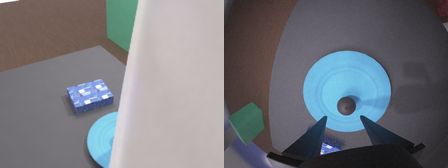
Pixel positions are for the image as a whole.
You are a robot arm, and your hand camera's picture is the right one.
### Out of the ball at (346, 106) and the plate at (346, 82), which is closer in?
the ball

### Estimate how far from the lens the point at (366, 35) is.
around 0.155 m

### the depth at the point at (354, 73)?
around 0.177 m

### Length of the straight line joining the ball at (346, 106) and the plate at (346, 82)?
around 0.050 m

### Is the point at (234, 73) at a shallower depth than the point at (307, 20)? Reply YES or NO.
NO

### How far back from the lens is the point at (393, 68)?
around 0.166 m

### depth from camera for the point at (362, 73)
around 0.172 m

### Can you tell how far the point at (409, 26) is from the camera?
around 0.129 m

